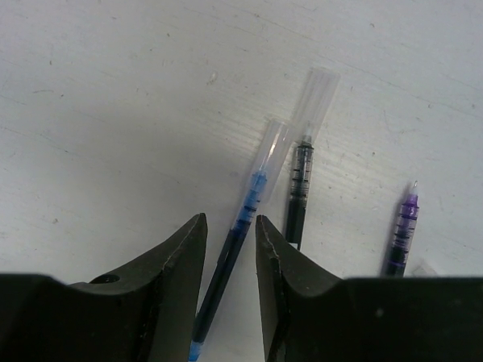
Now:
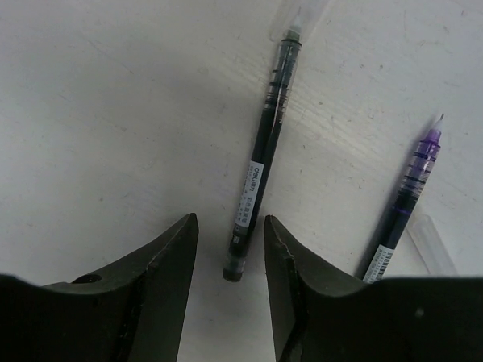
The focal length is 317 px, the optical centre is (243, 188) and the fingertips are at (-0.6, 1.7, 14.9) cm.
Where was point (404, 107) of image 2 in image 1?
[397, 181]
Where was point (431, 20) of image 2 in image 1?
[406, 114]
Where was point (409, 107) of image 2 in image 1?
[402, 180]
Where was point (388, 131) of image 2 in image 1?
[388, 201]
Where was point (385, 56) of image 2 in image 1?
[375, 145]
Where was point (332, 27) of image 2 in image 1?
[330, 128]
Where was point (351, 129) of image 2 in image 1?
[357, 203]
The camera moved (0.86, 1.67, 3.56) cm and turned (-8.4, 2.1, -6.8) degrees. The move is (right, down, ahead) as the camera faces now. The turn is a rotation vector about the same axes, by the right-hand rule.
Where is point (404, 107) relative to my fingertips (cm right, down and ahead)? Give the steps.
Same point in image 1: (397, 181)
Lens distortion: small
With the camera's turn undone = (397, 181) rotated by (8.4, -2.1, 6.8) degrees = (387, 152)
Parallax in y = 152 - 107 = 45 px
Pixels from centre = 152 - 188 = -36 px
Depth = (focal length · move down - pixels from centre · move ahead) / parallax = (317 · 1.67 - (-36) · 3.56) / 45 = (529.39 - (-128.16)) / 45 = 657.55 / 45 = 14.6 cm
Right of the camera = (x - centre x) · depth / focal length = (404 - 243) · 14.6 / 317 = 7.4 cm
Down from the camera = (y - centre y) · depth / focal length = (107 - 188) · 14.6 / 317 = -3.7 cm
Offset = (right, down, depth) - fingertips = (7.4, -3.7, 14.6) - (-0.6, 1.7, 14.9) = (8.0, -5.4, -0.3) cm
Between the fingers? no
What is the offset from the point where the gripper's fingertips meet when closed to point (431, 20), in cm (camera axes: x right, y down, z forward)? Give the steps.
Same point in image 1: (406, 114)
Lens distortion: small
With the camera's turn undone = (406, 114) rotated by (8.4, -2.1, 6.8) degrees = (408, 85)
Parallax in y = 85 - 20 = 65 px
Pixels from centre = 85 - 188 = -103 px
Depth = (focal length · move down - pixels from centre · move ahead) / parallax = (317 · 1.67 - (-103) · 3.56) / 65 = (529.39 - (-366.68)) / 65 = 896.07 / 65 = 13.8 cm
Right of the camera = (x - centre x) · depth / focal length = (431 - 243) · 13.8 / 317 = 8.2 cm
Down from the camera = (y - centre y) · depth / focal length = (20 - 188) · 13.8 / 317 = -7.3 cm
Offset = (right, down, depth) - fingertips = (8.2, -7.3, 13.8) - (-0.6, 1.7, 14.9) = (8.8, -9.0, -1.1) cm
Between the fingers? no
